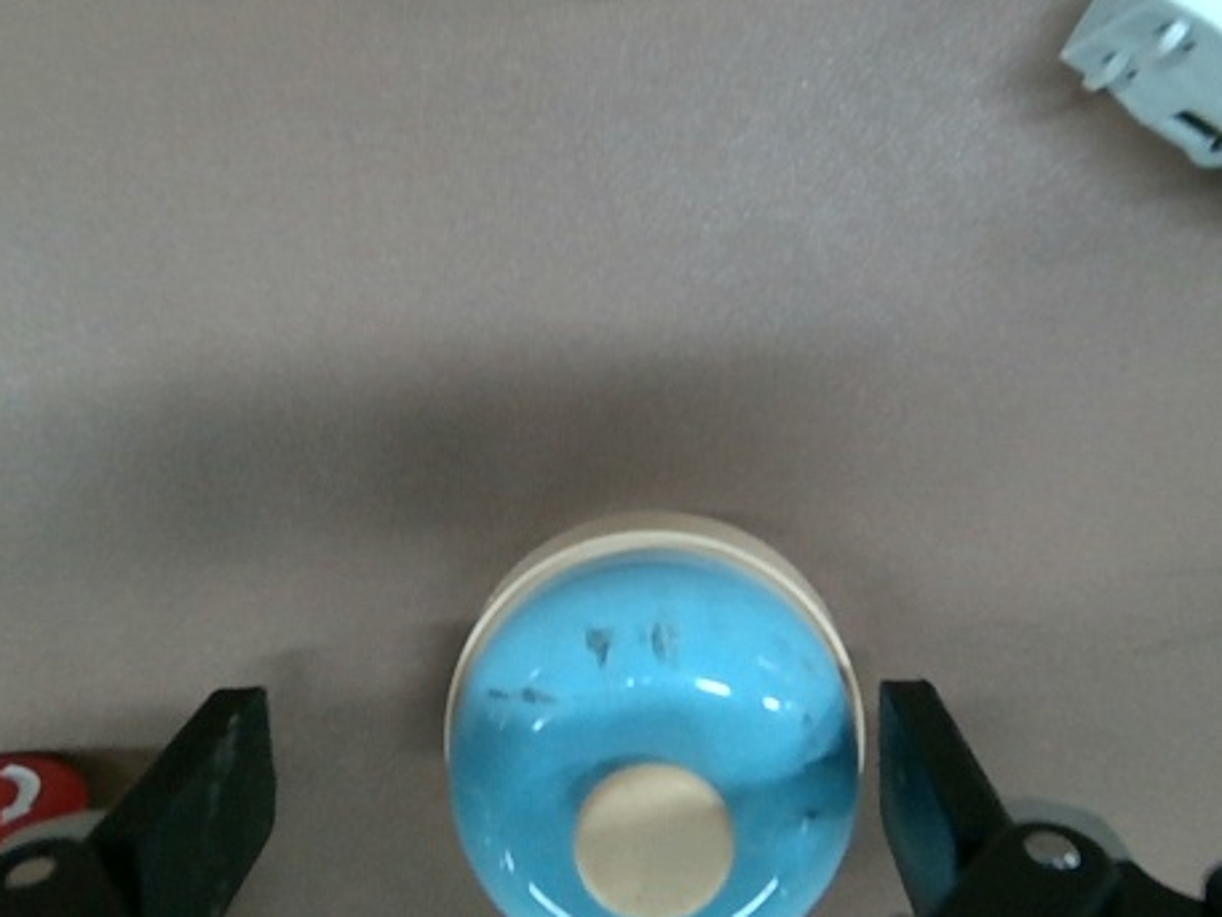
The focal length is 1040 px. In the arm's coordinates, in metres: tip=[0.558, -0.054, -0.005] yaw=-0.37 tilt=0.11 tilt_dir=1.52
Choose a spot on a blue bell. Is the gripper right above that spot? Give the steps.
Blue bell: pixel (659, 739)
Spot straight below the gripper: (574, 704)
Error right in the image ~ 0.014 m
Error up in the image ~ 0.008 m (as if seen from straight overhead; perspective puts the point's pixel below the landing spot)
Image right, in the arm's axes = (cos(yaw), sin(yaw)) = (cos(-0.37), sin(-0.37)) = (0.932, -0.362)
Image up, in the arm's axes = (-sin(yaw), cos(yaw)) = (0.362, 0.932)
Move = error right * image right + error up * image up = 0.014 * (0.932, -0.362) + 0.008 * (0.362, 0.932) = (0.016, 0.002) m
New position = tip + move = (0.558, -0.054) + (0.016, 0.002) = (0.574, -0.052) m
Distance to move = sqrt(0.016**2 + 0.002**2) = 0.016 m
Lined up (within 0.02 m)? 0.016 < 0.02, so yes
